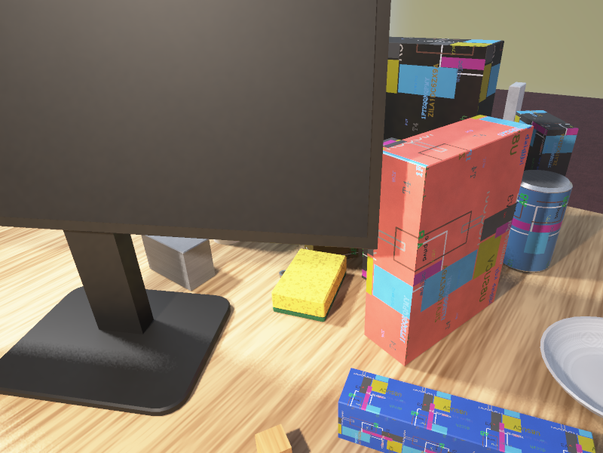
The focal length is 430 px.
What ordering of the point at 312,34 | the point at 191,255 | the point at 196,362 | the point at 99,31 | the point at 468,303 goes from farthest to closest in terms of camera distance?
the point at 191,255 → the point at 468,303 → the point at 196,362 → the point at 99,31 → the point at 312,34

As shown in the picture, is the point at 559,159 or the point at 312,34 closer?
the point at 312,34

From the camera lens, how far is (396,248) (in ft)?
1.261

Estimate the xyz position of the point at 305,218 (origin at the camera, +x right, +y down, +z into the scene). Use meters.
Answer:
(0.003, -0.007, 0.354)

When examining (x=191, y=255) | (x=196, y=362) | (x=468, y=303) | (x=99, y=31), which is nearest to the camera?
(x=99, y=31)

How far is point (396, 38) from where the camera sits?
1.830ft

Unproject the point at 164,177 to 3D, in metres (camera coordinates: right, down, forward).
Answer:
(-0.115, -0.041, 0.359)

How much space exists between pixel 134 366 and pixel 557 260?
55.0 cm

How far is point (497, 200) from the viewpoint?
1.381 feet

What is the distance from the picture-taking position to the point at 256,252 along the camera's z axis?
633 millimetres

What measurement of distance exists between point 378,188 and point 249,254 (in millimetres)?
338

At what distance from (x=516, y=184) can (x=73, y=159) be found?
421 mm

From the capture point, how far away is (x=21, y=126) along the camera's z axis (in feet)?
1.181

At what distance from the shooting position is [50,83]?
1.101 feet

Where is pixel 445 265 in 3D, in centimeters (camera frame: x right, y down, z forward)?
(13.8, 3.7, 40.6)

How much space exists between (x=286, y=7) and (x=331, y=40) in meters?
0.036

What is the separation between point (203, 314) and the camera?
50.1 cm

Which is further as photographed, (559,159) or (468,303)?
(559,159)

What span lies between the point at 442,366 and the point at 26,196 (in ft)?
1.425

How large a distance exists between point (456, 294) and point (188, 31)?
13.74 inches

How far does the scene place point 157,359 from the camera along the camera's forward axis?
441 mm

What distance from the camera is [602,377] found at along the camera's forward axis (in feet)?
1.335

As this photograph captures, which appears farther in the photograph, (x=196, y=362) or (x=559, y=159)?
(x=559, y=159)
